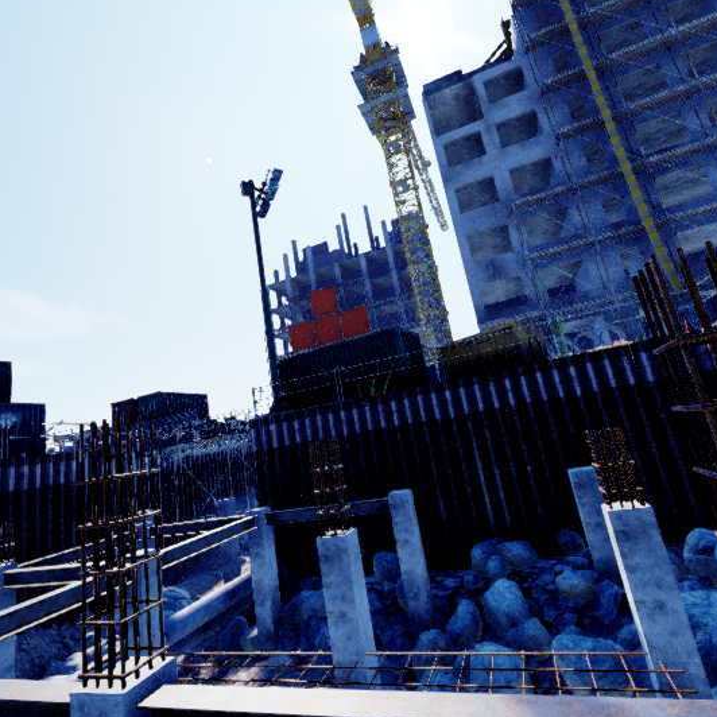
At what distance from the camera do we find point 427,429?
15401 millimetres

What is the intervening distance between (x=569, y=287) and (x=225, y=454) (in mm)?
31581

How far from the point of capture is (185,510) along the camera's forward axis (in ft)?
97.8

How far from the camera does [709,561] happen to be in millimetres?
9990

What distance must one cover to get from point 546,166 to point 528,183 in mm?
2227

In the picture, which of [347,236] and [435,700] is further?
[347,236]

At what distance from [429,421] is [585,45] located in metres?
32.2

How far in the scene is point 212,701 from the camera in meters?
3.59

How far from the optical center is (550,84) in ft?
97.7

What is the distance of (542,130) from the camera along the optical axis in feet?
101

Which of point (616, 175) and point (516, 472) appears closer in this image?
point (516, 472)

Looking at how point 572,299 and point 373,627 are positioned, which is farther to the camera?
point 572,299

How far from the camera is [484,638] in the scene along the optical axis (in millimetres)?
11575

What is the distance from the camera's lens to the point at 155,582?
10038mm

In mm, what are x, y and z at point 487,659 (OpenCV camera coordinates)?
(2787, 6520, 9928)

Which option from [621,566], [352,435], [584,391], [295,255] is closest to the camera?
[621,566]

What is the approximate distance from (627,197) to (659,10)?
13.8m

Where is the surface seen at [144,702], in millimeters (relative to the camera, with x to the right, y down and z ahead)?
(-1789, 2861, 3726)

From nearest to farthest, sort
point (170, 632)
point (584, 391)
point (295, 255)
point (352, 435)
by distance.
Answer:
point (170, 632) < point (584, 391) < point (352, 435) < point (295, 255)

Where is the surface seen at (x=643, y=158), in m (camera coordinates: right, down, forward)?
(18.83, -13.32, 28.44)

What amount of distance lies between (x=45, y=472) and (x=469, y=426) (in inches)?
668

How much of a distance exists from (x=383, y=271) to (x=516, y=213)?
34035 mm

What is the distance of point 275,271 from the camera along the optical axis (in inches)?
2753
